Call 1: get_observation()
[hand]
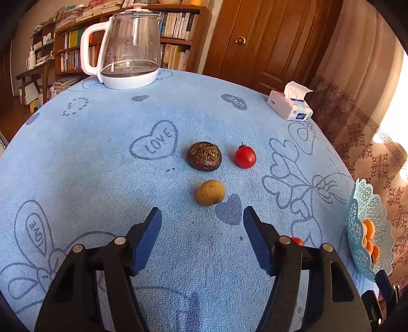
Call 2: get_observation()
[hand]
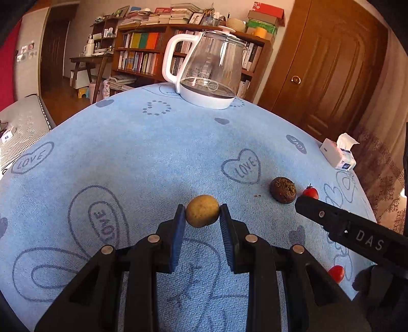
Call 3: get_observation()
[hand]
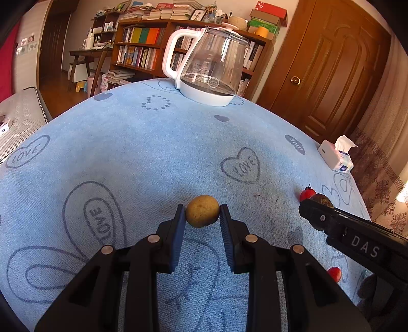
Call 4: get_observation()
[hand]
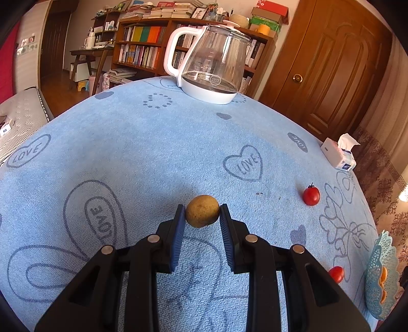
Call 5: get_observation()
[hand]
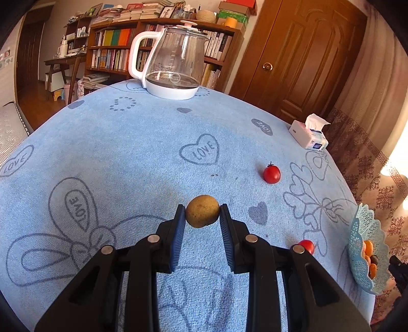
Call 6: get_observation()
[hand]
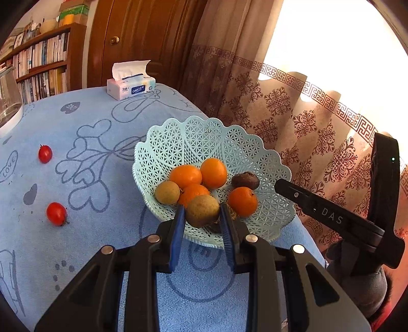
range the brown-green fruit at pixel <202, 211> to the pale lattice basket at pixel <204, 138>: 17.6 centimetres.
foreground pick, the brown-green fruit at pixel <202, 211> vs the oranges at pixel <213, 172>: The brown-green fruit.
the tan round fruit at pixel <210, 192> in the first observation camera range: 14.4 centimetres.
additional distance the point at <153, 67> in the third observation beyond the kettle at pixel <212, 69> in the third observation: 86.5 centimetres.
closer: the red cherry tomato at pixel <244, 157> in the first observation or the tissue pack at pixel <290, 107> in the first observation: The red cherry tomato.
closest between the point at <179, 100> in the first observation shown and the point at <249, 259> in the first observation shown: The point at <249, 259> in the first observation shown.
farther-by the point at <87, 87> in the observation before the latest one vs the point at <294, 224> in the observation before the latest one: 104.4 centimetres.
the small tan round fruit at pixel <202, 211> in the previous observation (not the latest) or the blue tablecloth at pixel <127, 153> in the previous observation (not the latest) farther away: The blue tablecloth.
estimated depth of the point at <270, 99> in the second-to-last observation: 107.6 centimetres.
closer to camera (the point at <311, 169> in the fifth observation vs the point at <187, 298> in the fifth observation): The point at <187, 298> in the fifth observation.
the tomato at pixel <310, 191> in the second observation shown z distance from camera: 19.4 centimetres.
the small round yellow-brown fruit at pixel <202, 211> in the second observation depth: 11.4 centimetres.
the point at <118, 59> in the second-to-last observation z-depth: 106.9 centimetres.
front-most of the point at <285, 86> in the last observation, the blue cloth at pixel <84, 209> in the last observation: The blue cloth at pixel <84, 209> in the last observation.
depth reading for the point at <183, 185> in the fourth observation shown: 16.1 centimetres.
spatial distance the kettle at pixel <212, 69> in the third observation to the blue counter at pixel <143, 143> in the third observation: 24.6 centimetres.
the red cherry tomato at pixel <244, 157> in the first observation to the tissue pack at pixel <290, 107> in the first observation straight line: 26.4 centimetres.
